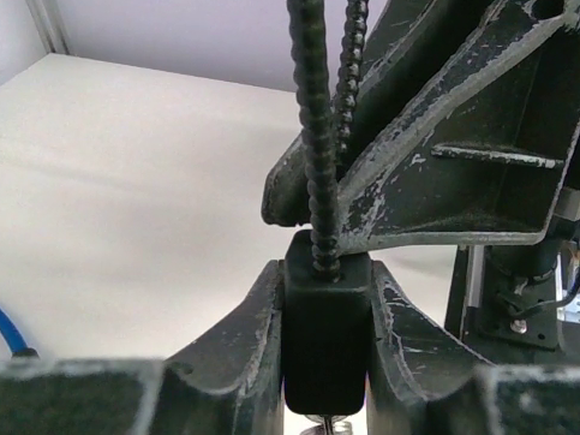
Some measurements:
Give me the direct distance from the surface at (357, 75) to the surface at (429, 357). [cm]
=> about 6.9 cm
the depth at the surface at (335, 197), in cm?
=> about 10.1 cm
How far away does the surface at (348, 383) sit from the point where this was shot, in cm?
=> about 11.2 cm
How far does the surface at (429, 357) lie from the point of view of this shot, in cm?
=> about 8.0 cm
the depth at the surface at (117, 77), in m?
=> about 0.829 m
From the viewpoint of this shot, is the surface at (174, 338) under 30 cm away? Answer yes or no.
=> no
